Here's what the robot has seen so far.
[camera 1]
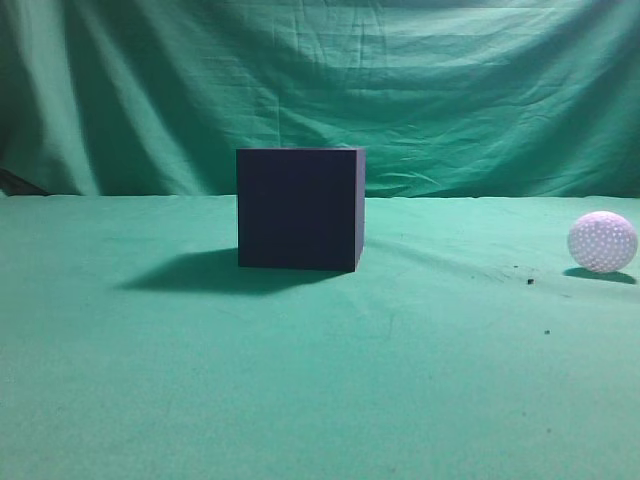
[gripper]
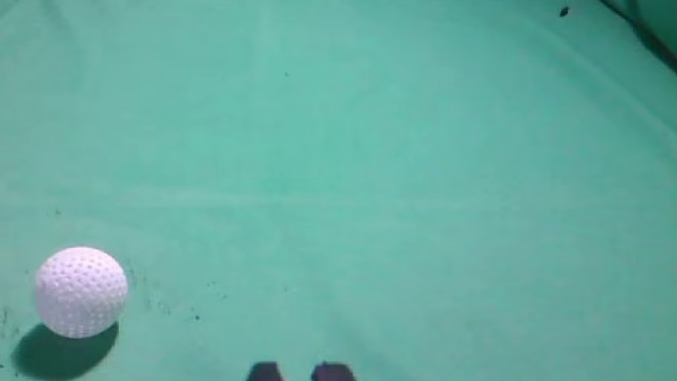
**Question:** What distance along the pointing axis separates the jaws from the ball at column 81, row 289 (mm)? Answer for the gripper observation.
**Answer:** 157 mm

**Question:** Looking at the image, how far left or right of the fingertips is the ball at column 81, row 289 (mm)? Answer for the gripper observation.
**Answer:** 87 mm left

